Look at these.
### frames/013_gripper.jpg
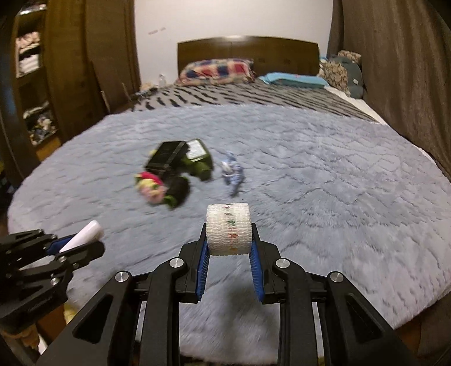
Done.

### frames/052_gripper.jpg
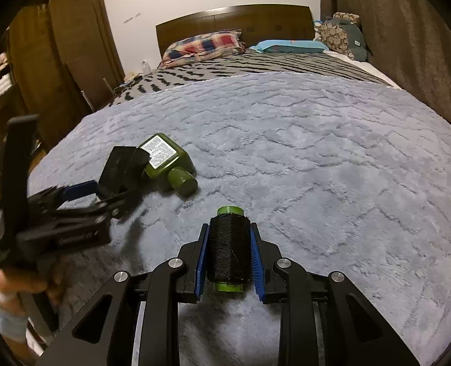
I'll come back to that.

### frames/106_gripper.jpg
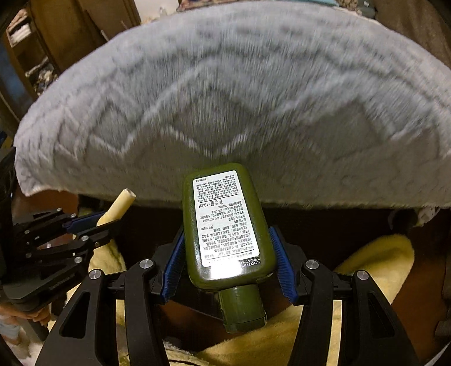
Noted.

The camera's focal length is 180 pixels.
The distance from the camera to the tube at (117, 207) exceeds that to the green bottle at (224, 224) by 7.0 centimeters.
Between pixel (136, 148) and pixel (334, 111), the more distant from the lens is pixel (136, 148).
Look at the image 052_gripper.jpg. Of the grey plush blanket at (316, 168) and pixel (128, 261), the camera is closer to pixel (128, 261).
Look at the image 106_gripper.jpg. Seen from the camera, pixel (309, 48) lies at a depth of 8.8 centimeters.
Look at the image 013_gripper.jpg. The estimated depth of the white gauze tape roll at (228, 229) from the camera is 10.0 centimeters.
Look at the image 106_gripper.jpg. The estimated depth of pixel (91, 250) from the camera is 11.6 centimeters.
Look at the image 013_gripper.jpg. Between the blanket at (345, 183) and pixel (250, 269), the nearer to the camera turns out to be pixel (250, 269).
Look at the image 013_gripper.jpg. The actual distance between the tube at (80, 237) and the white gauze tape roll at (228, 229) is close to 13.8 centimeters.
